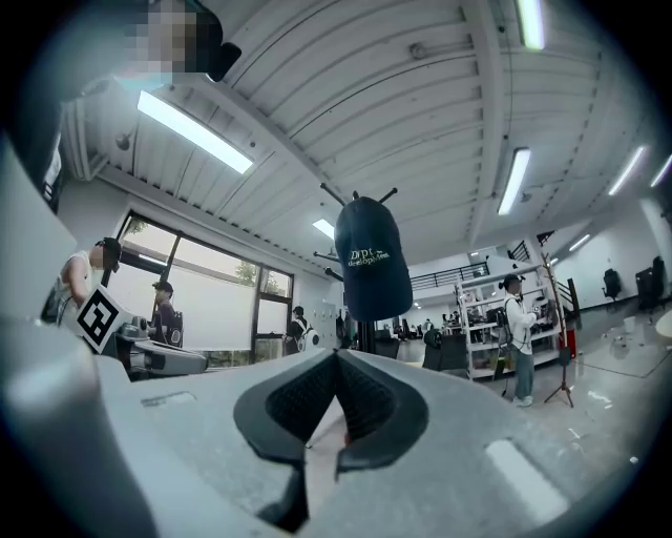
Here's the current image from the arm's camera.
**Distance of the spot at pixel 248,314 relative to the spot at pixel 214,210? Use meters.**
1.995 meters or so.

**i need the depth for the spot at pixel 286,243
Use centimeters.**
314.0 centimeters from the camera.

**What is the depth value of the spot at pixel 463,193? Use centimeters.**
Approximately 183.0 centimeters.

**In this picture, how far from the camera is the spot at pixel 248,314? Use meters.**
2.845 meters or so.

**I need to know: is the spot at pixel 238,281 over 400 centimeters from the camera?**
no

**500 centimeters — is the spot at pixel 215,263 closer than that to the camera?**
yes

